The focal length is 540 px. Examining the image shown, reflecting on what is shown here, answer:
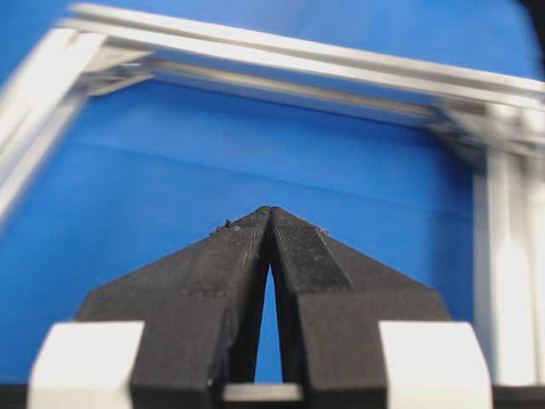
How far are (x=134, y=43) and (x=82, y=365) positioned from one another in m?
0.305

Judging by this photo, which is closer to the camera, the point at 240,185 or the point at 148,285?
the point at 148,285

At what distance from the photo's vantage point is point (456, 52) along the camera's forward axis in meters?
0.392

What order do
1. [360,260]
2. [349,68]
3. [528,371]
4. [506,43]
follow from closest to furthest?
[360,260]
[528,371]
[349,68]
[506,43]

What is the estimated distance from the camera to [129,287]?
0.078 m

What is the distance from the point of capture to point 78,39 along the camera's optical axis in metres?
0.338

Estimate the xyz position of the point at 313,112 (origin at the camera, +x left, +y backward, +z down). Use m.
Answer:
(-0.032, -0.342, -0.056)

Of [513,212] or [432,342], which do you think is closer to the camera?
[432,342]

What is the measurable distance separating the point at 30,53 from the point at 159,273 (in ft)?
1.089

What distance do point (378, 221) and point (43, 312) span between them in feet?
0.561

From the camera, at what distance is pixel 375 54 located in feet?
1.100

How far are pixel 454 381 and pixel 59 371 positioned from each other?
0.045 meters

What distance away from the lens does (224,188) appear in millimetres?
297

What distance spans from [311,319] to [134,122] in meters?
0.277

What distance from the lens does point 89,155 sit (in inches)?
12.07

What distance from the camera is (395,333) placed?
67 millimetres

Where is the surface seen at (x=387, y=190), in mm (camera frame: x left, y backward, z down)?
(-69, -303, -6)

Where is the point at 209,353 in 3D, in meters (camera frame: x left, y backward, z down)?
(0.006, -0.064, 0.018)

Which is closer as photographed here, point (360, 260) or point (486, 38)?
point (360, 260)

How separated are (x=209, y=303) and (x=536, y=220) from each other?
23.2 centimetres

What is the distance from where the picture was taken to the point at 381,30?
40.6 centimetres

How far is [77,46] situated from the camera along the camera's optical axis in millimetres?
333

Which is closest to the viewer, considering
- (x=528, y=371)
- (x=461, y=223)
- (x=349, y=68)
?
(x=528, y=371)
